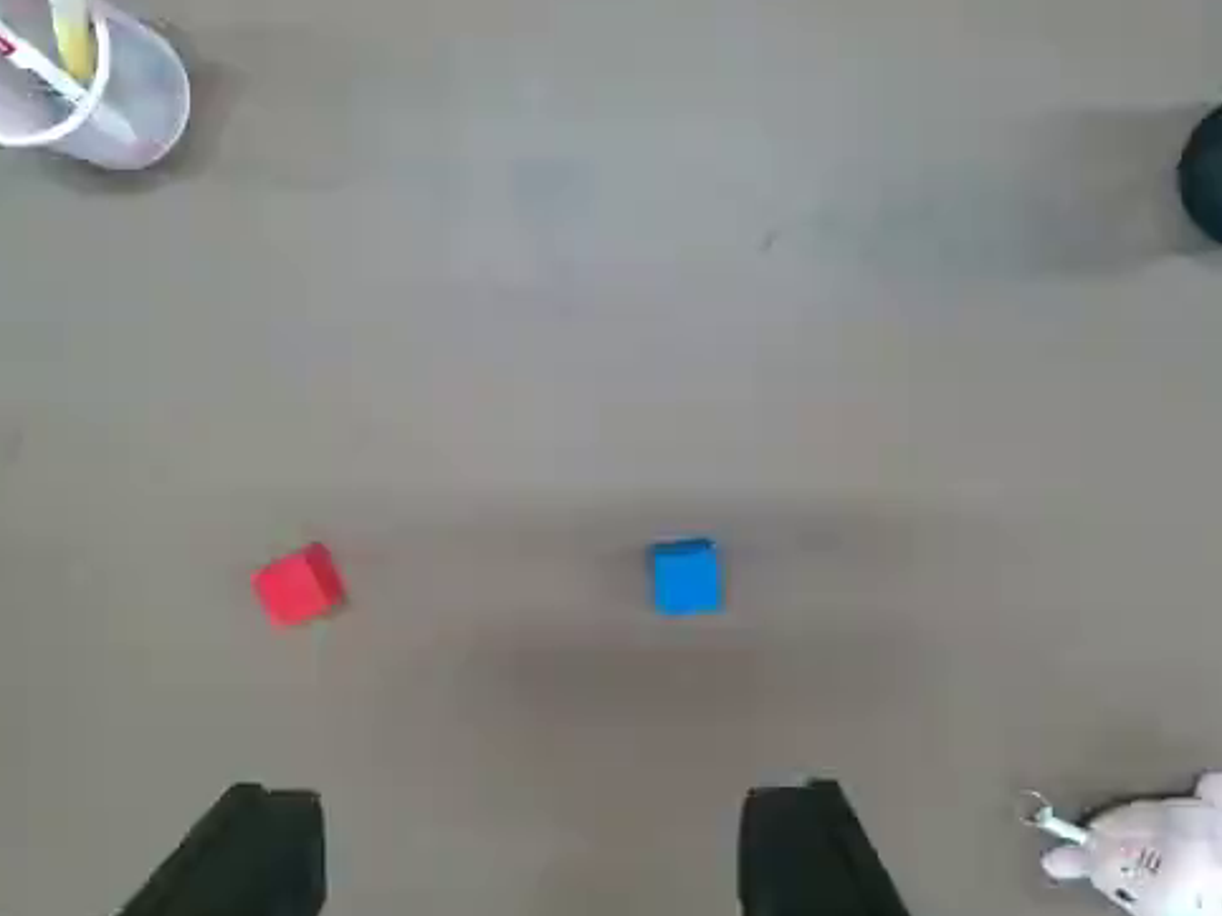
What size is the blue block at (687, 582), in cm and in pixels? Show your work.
Physical size ~ 4.3 cm
Edges: (683, 539), (691, 614)
Size in the image = sqrt((691 - 683)**2 + (614 - 539)**2) = 75 px
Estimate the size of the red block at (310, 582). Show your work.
Physical size ~ 4.8 cm
Edges: (261, 607), (338, 569)
Size in the image = sqrt((338 - 261)**2 + (607 - 569)**2) = 86 px
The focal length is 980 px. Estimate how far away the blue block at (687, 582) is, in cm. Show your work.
Depth = focal length * physical size / size in the image = 980 * 4.3 / 75 = 56.2 cm
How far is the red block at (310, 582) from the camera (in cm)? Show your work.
Depth = focal length * physical size / size in the image = 980 * 4.8 / 86 = 54.7 cm
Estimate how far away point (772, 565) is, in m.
0.59
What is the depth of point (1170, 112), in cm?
54.0
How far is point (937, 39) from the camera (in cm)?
53.6
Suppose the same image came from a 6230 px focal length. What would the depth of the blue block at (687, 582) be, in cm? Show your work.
Depth = focal length * physical size / size in the image = 6230 * 4.3 / 75 = 357.2 cm
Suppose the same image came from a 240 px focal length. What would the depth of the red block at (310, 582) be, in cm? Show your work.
Depth = focal length * physical size / size in the image = 240 * 4.8 / 86 = 13.4 cm
